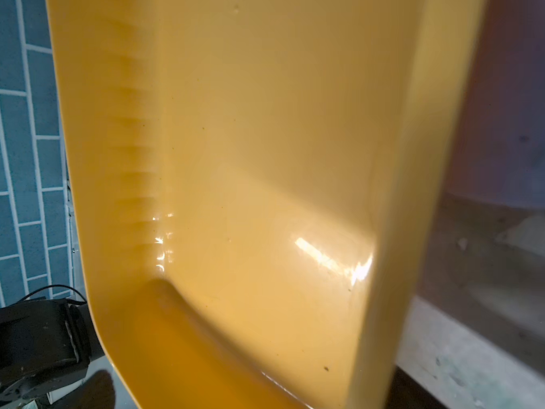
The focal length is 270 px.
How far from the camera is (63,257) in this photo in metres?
0.528

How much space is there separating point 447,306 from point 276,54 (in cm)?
12.5

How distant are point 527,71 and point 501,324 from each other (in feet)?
0.259

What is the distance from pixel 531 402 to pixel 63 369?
34.1 centimetres

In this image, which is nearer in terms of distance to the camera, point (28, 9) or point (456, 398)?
point (456, 398)

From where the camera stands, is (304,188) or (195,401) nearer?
(304,188)

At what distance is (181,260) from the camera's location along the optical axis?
0.690 feet

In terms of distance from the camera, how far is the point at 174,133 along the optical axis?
187 mm

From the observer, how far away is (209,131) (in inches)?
6.53

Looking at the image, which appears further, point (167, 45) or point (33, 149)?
point (33, 149)

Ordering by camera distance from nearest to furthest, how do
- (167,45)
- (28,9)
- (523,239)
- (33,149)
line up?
(523,239), (167,45), (28,9), (33,149)

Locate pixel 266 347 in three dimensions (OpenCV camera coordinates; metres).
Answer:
(-0.004, 0.085, 0.168)

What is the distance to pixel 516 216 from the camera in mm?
101

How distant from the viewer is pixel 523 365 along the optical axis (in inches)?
4.10

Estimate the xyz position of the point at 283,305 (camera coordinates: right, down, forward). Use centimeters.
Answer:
(0.6, 5.4, 15.2)

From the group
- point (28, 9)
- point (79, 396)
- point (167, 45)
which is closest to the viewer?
point (79, 396)

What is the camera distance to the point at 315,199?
0.133 metres

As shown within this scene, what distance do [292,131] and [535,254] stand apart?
9.6 centimetres

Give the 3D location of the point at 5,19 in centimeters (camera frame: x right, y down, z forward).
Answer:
(-36.4, -23.6, 34.3)

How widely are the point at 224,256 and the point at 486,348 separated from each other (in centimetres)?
13.0

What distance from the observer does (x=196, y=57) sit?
0.165 meters

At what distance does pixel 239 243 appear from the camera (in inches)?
6.41

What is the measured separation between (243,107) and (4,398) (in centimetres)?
31.3
